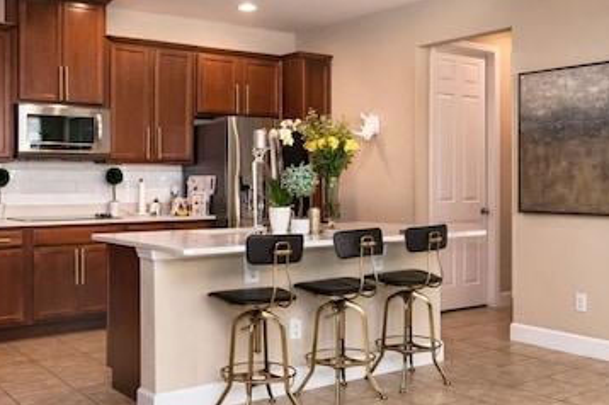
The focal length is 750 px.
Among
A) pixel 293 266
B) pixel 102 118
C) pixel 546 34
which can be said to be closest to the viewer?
pixel 293 266

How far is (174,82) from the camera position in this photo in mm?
6780

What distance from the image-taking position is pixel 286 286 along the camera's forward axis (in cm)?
441

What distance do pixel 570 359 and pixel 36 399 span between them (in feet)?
11.1

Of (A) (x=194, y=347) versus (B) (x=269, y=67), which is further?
(B) (x=269, y=67)

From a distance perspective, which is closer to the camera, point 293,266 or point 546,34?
point 293,266

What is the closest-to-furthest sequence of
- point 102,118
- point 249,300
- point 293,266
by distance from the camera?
point 249,300, point 293,266, point 102,118

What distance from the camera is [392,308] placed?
4.92 metres

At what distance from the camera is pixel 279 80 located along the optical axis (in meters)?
7.38

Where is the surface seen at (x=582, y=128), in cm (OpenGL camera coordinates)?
(191, 51, -500)

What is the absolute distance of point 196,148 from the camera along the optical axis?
704 centimetres

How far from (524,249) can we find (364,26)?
2.67m

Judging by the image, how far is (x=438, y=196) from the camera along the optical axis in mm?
6570

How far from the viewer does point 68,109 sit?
6.24 metres

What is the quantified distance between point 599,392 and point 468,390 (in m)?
0.75

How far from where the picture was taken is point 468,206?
688 cm

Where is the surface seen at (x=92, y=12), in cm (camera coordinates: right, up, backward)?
(-173, 155, -629)

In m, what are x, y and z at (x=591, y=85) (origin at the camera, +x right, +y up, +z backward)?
(1.94, 0.79, -4.92)

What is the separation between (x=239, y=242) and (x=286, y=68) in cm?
371

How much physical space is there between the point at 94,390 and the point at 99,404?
0.96 feet

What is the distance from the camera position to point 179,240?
401 centimetres

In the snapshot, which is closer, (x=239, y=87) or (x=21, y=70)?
(x=21, y=70)

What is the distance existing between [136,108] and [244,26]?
154 cm
